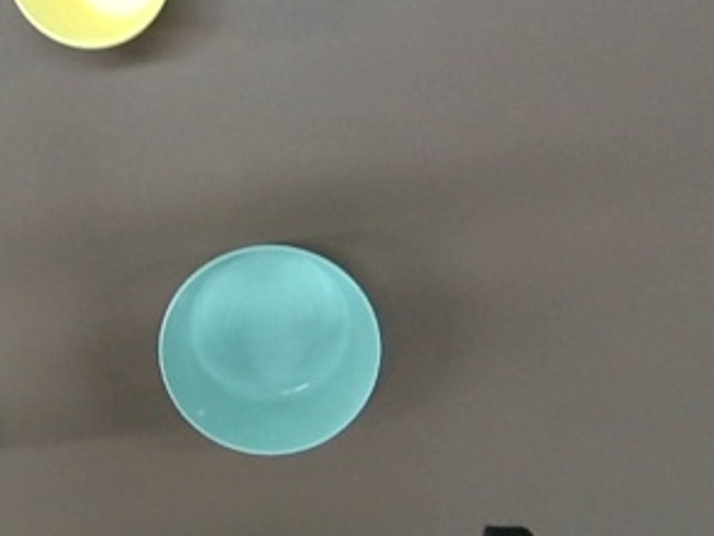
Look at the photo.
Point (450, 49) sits 51.5 cm from the camera.
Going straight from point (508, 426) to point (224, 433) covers 17.4 cm.
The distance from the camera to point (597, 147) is 53.9 cm.
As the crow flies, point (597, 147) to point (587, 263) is 6.8 cm.
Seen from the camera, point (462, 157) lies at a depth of 53.3 cm.
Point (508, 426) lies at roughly 58.4 cm from the camera.
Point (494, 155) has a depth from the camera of 53.5 cm.
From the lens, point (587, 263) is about 55.8 cm away.
